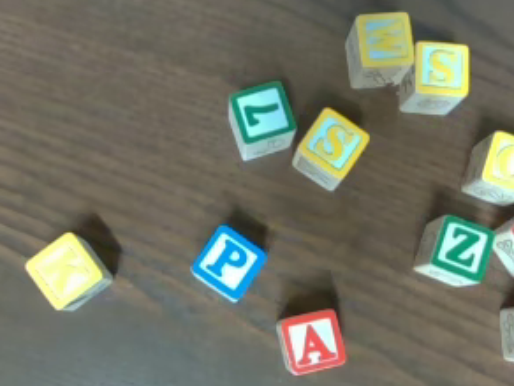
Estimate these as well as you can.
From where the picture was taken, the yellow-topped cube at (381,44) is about 31.5 centimeters away.
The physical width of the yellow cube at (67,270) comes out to 3.4 centimeters.
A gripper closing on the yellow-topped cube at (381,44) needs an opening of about 3.6 centimeters.
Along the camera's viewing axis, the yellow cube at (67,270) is 29.8 centimeters out.
